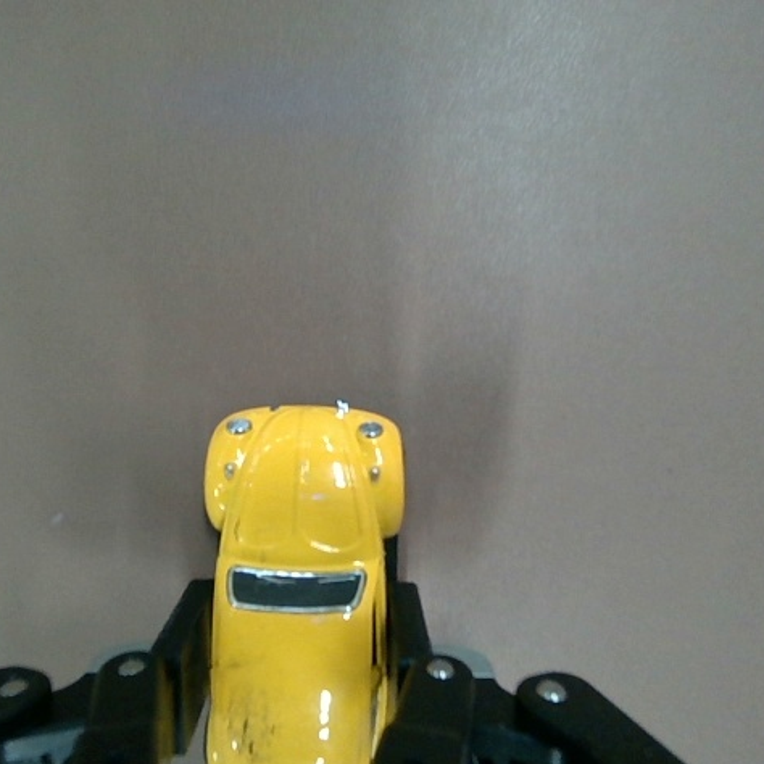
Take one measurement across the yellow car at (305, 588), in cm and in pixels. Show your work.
Real span ≈ 3.5 cm
Opposite edges: (215, 588), (386, 588)
Span in pixels = 386 - 215 = 171 px
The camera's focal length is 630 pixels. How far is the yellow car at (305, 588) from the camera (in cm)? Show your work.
Depth = focal length × real span / span in pixels = 630 × 3.5 / 171 = 12.9 cm
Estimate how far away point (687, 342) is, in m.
0.158
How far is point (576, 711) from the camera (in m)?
0.102
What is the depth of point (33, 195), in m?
0.160
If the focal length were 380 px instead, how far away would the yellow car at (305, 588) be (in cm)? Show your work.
Depth = focal length × real span / span in pixels = 380 × 3.5 / 171 = 7.8 cm
